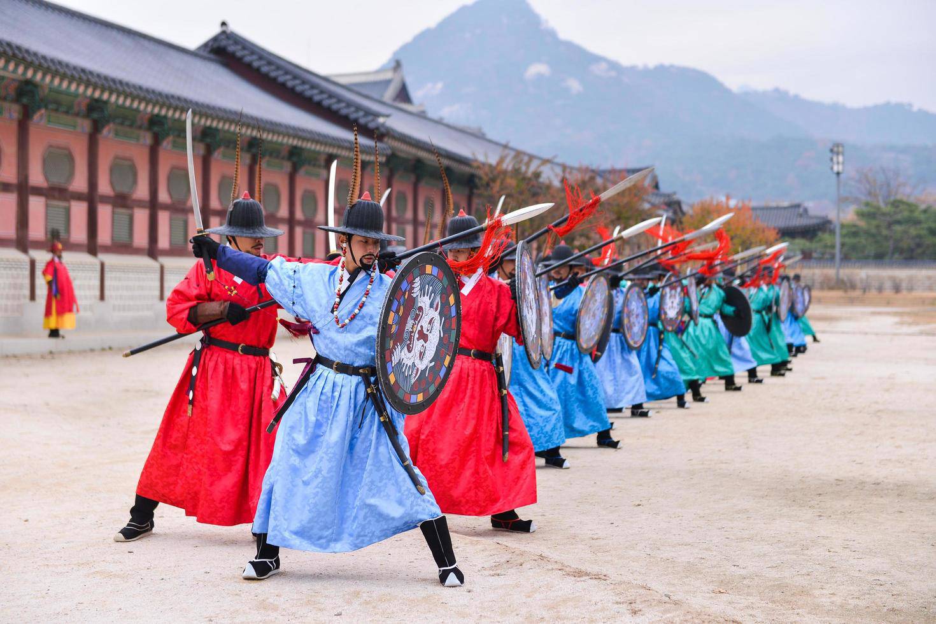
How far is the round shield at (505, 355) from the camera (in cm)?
543.8
